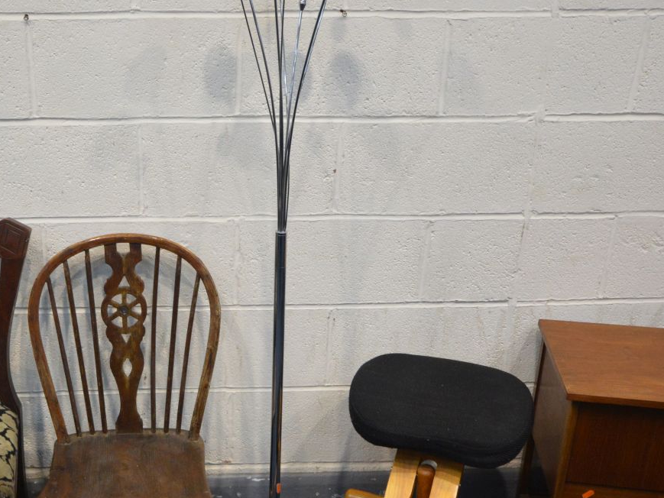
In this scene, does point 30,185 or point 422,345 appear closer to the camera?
point 30,185

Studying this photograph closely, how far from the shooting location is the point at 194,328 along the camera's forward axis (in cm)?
209

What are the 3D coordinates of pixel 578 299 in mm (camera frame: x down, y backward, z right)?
(137, -2256, 636)

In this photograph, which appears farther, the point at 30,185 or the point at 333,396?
the point at 333,396

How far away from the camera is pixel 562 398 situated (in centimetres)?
193

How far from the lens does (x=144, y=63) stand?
6.08 feet

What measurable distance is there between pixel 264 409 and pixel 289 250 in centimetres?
47

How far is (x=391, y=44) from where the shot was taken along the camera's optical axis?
6.41 feet

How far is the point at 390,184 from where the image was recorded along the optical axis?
6.75ft

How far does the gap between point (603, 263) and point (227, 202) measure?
3.25 ft

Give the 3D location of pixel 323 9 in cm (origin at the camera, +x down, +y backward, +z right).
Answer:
(-54, -189, -3)

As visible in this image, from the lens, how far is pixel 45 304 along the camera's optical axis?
1.98 metres

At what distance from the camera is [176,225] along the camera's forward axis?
6.53 feet

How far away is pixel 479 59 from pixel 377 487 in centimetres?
121

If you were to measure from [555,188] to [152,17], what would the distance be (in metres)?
1.08

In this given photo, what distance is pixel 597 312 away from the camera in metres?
2.27

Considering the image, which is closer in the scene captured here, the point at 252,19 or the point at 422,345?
the point at 252,19

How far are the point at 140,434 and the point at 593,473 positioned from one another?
1.07 metres

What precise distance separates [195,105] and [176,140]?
9cm

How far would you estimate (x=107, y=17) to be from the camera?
5.93 ft

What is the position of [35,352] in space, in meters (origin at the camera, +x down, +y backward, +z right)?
(0.25, -1.85, -0.71)
